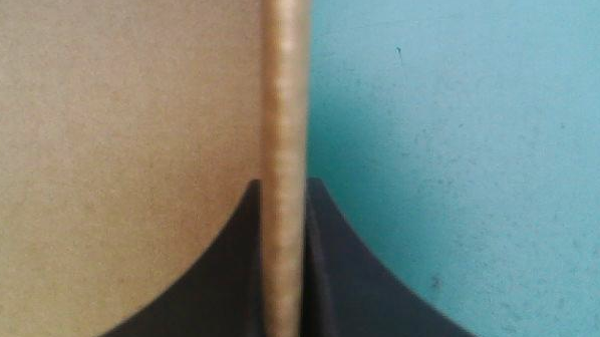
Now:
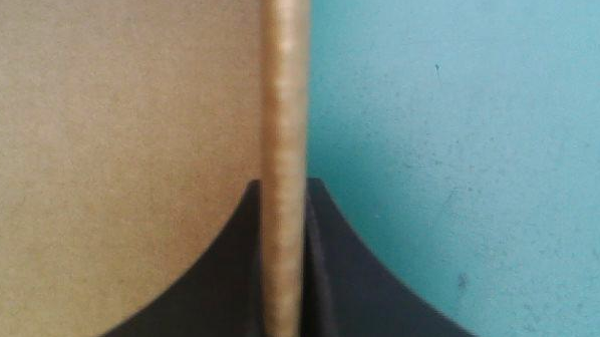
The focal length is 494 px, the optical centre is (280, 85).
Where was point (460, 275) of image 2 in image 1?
[433, 275]
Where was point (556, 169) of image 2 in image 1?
[530, 154]
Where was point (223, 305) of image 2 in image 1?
on the gripper
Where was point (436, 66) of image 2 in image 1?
[399, 50]
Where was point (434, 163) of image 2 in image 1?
[401, 156]
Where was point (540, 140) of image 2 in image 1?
[512, 124]
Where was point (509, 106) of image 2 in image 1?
[477, 89]
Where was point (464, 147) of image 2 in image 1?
[431, 137]
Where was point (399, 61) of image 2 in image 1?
[359, 46]
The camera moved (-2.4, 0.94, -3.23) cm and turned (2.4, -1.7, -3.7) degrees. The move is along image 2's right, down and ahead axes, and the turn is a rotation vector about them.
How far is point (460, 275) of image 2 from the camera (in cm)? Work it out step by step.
Match in image 1: (433, 275)
Lens distortion: small
Without the rotation = (433, 275) rotated by (-2.4, 1.7, 3.7) degrees = (438, 311)
Shift in y = 311 - 275 = 36 px
Pixels from centre = 311 - 85 = 226 px
Depth = (focal length * move down - pixels from centre * move ahead) / shift = (494 * 0.94 - 226 * (-3.23)) / 36 = (464.36 - (-729.98)) / 36 = 1194.34 / 36 = 33.2 cm
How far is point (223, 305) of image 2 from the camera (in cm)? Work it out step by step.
Match in image 1: it moves with the camera, so can't triangulate
Depth by eye ~ 6.9 cm
